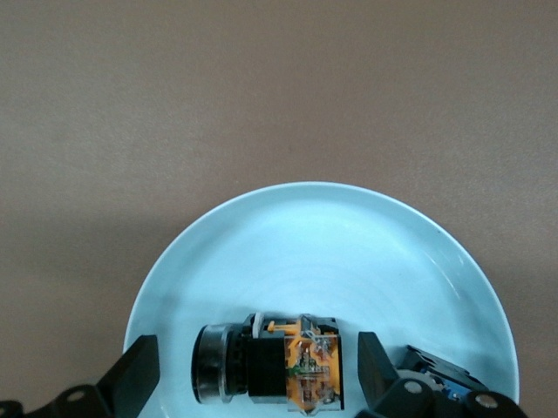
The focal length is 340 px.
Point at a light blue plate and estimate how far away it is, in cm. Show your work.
Pixel: (342, 252)
Edges: (135, 301), (496, 297)
Apparent span = sqrt((496 - 135)**2 + (301 - 297)**2) = 361 px
Real span ~ 17.3 cm
Depth = focal length * real span / apparent span = 340 * 17.3 / 361 = 16.3 cm
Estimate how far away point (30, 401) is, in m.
0.19
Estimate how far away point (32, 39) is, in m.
0.19
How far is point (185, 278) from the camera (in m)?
0.18
